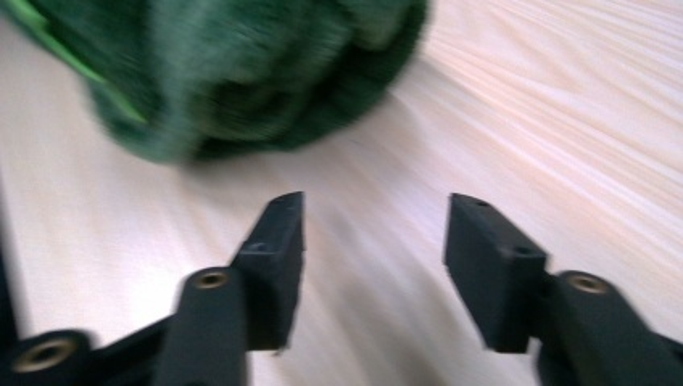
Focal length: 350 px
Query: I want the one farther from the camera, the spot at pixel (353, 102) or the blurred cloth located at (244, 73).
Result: the spot at pixel (353, 102)
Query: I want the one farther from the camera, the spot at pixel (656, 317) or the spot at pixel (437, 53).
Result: the spot at pixel (437, 53)
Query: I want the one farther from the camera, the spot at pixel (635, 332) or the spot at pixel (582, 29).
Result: the spot at pixel (582, 29)
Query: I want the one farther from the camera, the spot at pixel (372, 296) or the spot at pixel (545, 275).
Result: the spot at pixel (372, 296)
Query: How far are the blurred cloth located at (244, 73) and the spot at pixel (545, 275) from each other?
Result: about 3.9 inches
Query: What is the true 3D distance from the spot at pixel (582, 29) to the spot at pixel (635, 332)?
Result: about 7.2 inches
